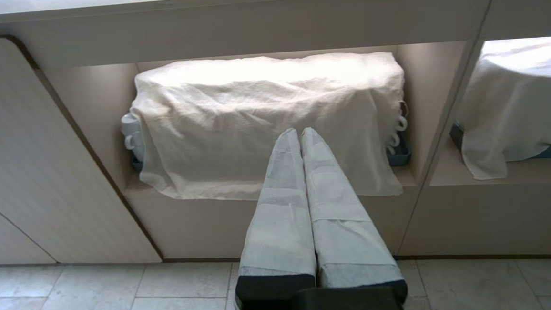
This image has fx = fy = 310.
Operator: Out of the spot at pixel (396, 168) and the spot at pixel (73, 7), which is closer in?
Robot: spot at pixel (73, 7)
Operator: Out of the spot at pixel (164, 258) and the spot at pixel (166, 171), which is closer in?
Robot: spot at pixel (166, 171)
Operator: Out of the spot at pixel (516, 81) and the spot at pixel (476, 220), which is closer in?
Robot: spot at pixel (516, 81)
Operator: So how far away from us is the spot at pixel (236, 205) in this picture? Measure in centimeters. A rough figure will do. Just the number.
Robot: 89
